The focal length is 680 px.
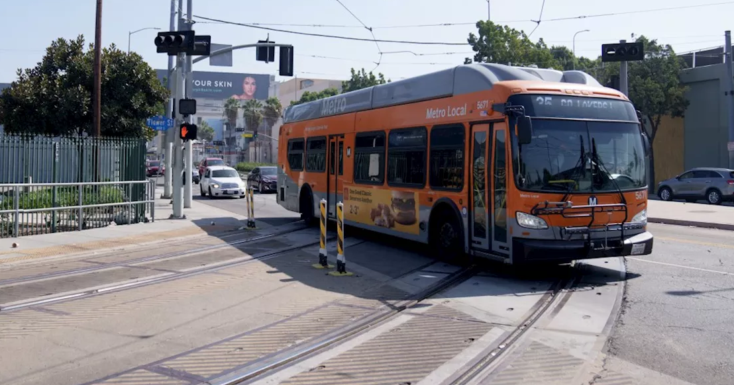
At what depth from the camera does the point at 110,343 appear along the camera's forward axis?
719 centimetres

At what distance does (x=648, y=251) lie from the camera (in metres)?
10.6

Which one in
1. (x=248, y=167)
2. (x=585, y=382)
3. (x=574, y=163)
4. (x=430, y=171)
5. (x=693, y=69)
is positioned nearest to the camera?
(x=585, y=382)

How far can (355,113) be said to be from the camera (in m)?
16.0

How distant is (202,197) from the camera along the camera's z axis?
3459 cm

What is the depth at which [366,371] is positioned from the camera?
625 centimetres

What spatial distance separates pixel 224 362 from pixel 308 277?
4.72m

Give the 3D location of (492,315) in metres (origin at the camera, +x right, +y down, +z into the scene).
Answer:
(1.56, 1.53, 8.46)

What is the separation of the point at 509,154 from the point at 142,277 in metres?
6.18

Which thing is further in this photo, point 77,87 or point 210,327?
point 77,87

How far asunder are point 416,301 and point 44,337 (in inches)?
178

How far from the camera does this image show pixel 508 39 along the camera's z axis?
42.7 m

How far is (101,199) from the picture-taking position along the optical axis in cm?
1889

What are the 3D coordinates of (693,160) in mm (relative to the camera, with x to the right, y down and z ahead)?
(19428, -1909, 40022)

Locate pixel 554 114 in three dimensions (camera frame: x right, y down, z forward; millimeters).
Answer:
(2841, -1182, 10280)

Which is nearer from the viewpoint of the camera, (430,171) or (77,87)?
(430,171)

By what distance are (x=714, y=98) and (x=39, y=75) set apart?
3456 centimetres

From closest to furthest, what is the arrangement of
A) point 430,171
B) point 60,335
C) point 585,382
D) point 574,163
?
point 585,382 < point 60,335 < point 574,163 < point 430,171

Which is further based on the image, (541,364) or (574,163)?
(574,163)

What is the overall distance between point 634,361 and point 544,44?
51168 millimetres

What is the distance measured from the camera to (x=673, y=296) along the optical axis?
9371 millimetres

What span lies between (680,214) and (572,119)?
1357 centimetres

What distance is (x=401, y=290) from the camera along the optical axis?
10144 mm
